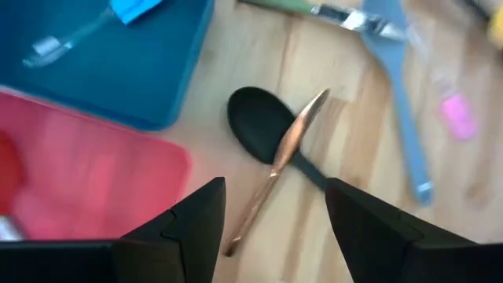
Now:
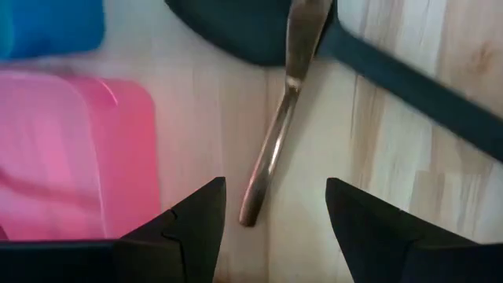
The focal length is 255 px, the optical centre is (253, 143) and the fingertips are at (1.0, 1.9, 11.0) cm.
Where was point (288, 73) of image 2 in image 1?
[274, 169]
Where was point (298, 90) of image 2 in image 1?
[276, 177]
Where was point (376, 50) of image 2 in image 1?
[314, 167]
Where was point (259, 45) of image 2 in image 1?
[263, 152]
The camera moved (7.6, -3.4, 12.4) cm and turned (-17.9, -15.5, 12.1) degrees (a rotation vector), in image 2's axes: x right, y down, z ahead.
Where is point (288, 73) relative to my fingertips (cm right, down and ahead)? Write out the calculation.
In image 1: (274, 169)
Lens distortion: small
Corrected for the turn = (274, 169) rotated by (17.9, 15.5, -12.1) degrees = (345, 74)
Parallax in x = 345 - 288 = 57 px
Pixels from centre = 345 - 253 = 92 px
Depth = (focal length × move right - pixels from centre × move ahead) / parallax = (255 × 7.6 - 92 × 12.4) / 57 = (1938 - 1140.8) / 57 = 797.2 / 57 = 14.0 cm
Right of the camera = (x - centre x) × depth / focal length = (288 - 253) × 14.0 / 255 = 1.9 cm
Down from the camera = (y - centre y) × depth / focal length = (73 - 143) × 14.0 / 255 = -3.8 cm
Offset = (right, down, depth) - fingertips = (1.9, -3.8, 14.0) - (1.0, 1.9, 11.0) = (0.9, -5.7, 3.0) cm
Between the fingers? no
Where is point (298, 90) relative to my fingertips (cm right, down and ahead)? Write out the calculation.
In image 1: (276, 177)
Lens distortion: small
Corrected for the turn = (276, 177) rotated by (17.9, 15.5, -12.1) degrees = (348, 82)
Parallax in x = 348 - 298 = 50 px
Pixels from centre = 348 - 253 = 95 px
Depth = (focal length × move right - pixels from centre × move ahead) / parallax = (255 × 7.6 - 95 × 12.4) / 50 = (1938 - 1178) / 50 = 760 / 50 = 15.2 cm
Right of the camera = (x - centre x) × depth / focal length = (298 - 253) × 15.2 / 255 = 2.7 cm
Down from the camera = (y - centre y) × depth / focal length = (90 - 143) × 15.2 / 255 = -3.2 cm
Offset = (right, down, depth) - fingertips = (2.7, -3.2, 15.2) - (1.0, 1.9, 11.0) = (1.7, -5.1, 4.2) cm
Between the fingers? no
